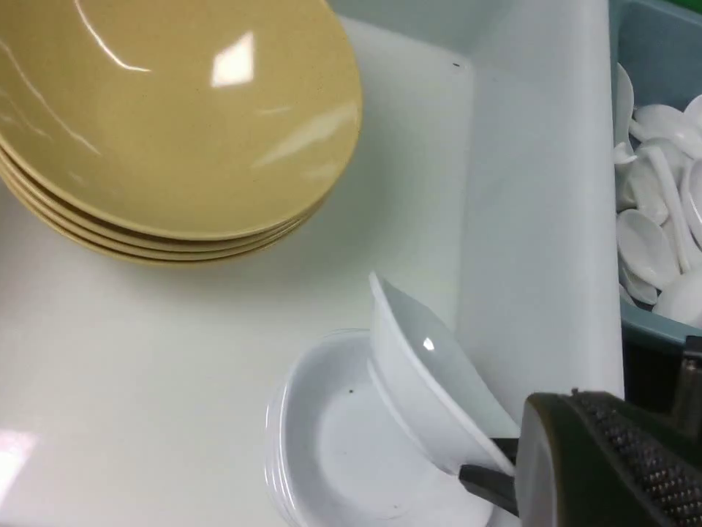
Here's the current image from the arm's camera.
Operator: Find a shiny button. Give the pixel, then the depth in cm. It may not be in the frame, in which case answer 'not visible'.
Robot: not visible
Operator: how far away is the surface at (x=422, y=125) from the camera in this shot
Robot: 56.2 cm
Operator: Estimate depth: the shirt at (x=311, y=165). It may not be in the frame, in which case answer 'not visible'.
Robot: not visible
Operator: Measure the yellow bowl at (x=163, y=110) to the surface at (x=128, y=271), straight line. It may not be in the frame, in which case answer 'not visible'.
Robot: 10.9 cm
